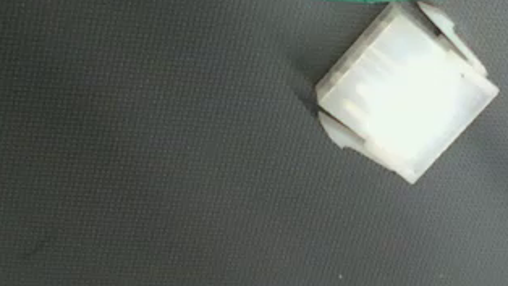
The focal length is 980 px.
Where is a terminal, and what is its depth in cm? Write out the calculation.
Pixel: (406, 92)
Opposite edges: (350, 148), (456, 34)
Apparent span = √((456 - 350)² + (148 - 34)²) = 156 px
Real span ≈ 2.9 cm
Depth = focal length × real span / apparent span = 980 × 2.9 / 156 = 18.2 cm
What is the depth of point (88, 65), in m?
0.180
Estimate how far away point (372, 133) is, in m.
0.181
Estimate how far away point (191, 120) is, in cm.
18.6
